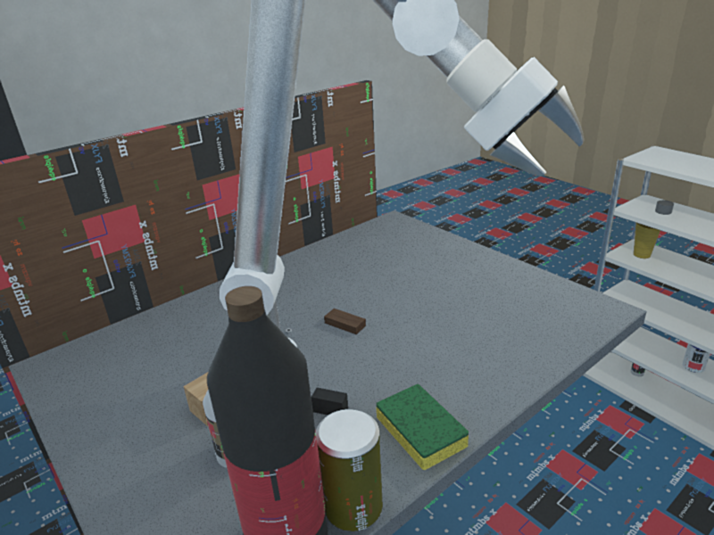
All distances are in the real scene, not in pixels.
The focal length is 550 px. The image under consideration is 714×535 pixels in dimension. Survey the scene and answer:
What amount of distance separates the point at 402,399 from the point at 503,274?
1.392 feet

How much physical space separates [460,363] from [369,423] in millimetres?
300

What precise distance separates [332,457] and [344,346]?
1.145ft

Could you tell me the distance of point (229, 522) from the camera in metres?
0.621

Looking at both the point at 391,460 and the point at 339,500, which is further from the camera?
the point at 391,460

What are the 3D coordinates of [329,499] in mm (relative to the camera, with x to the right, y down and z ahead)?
(-29, 246, 586)

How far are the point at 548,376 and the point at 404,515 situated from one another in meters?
0.307

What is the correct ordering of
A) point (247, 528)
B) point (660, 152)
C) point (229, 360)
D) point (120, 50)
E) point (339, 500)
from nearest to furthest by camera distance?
point (229, 360)
point (247, 528)
point (339, 500)
point (660, 152)
point (120, 50)

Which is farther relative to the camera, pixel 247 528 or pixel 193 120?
pixel 193 120

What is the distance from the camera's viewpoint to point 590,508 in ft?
5.124

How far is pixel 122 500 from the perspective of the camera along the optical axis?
654 mm

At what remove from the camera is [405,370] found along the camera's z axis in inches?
32.73

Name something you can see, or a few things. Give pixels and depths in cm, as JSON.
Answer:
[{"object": "can", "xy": [350, 469], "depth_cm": 55.1}, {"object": "block", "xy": [328, 401], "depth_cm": 74.4}, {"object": "bottle", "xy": [266, 423], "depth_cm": 46.0}]

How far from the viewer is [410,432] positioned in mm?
687

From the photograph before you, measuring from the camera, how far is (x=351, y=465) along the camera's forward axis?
1.799ft

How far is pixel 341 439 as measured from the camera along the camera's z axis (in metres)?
0.559

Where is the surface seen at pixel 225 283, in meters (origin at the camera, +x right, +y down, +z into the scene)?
(-0.174, 0.022, 0.731)

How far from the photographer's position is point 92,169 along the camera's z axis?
0.945 metres
